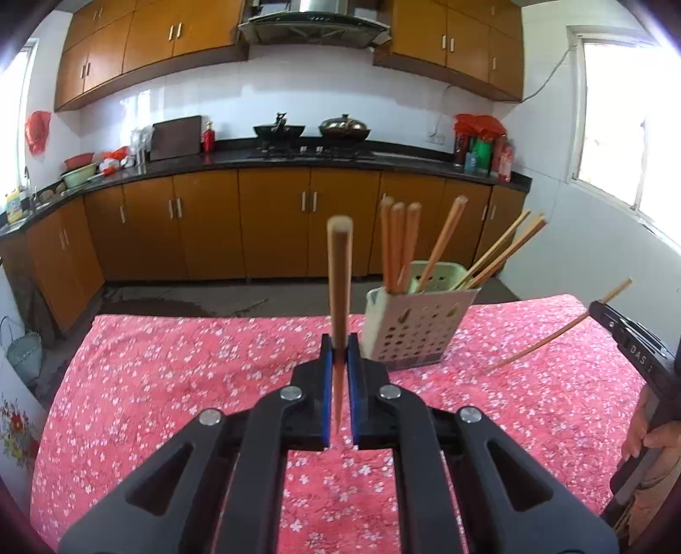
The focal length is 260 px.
Going by depth from the camera, is the spot at x=342, y=149 the nearer one relative to the floral tablecloth at x=170, y=384?
Answer:
no
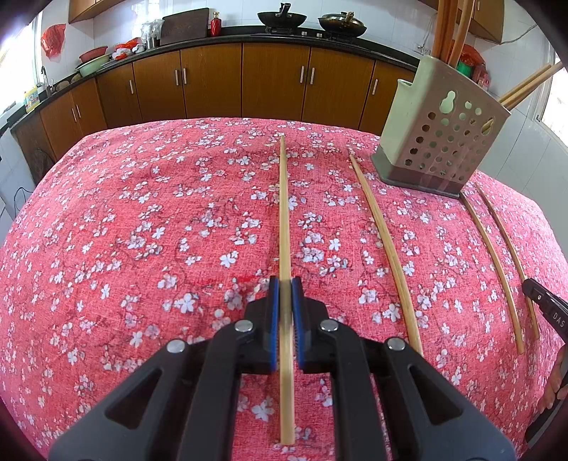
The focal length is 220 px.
Going by depth from the camera, is the spot at x=149, y=106 the nearer one relative to the grey perforated utensil holder at x=443, y=138?
Answer:
no
